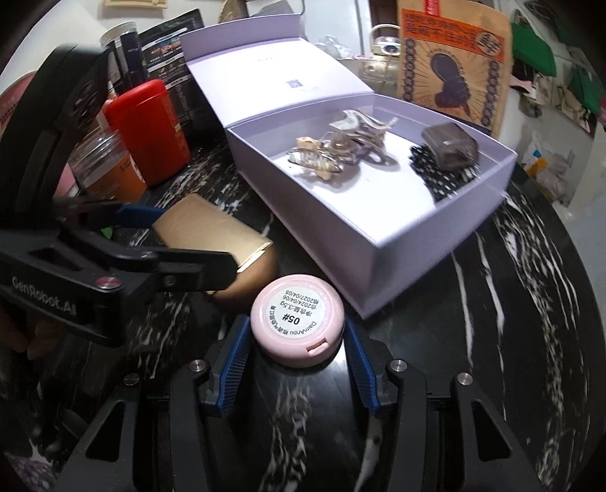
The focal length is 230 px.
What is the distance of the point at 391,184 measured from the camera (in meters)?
0.196

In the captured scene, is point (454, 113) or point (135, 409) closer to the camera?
point (135, 409)

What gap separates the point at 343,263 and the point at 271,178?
0.269 feet

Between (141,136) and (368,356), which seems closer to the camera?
(368,356)

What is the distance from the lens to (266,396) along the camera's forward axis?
0.104m

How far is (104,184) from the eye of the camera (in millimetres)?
190

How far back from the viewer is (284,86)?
236 mm

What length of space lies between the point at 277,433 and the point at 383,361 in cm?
6.5

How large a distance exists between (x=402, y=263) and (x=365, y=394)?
65mm

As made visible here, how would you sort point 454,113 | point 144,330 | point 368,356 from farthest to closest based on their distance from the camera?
1. point 454,113
2. point 144,330
3. point 368,356

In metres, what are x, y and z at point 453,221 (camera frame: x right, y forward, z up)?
(0.090, 0.114, 0.022)

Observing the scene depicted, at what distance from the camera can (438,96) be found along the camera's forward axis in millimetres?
203

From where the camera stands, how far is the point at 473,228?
0.153 meters

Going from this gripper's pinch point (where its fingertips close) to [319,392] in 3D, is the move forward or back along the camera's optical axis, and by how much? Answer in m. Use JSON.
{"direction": "back", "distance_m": 0.026}

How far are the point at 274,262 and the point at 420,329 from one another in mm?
92

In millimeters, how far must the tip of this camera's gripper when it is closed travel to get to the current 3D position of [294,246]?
59

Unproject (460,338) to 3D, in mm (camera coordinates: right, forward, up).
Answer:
(93, 105, -46)

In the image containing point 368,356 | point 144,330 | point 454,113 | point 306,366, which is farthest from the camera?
point 454,113

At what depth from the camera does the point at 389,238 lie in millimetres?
87

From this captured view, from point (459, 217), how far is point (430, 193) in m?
0.077

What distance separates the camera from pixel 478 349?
98 mm

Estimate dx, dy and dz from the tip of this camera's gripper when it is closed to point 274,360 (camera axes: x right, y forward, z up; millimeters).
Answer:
(-14, -17, -16)

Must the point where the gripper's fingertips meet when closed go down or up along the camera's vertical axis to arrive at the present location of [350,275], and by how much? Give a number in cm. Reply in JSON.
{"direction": "up", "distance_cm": 2.8}

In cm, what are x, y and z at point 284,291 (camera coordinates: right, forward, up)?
(-0.7, 11.5, -1.6)

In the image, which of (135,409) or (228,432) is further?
(228,432)

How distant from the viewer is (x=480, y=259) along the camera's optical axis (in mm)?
135

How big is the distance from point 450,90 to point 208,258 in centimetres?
32.2
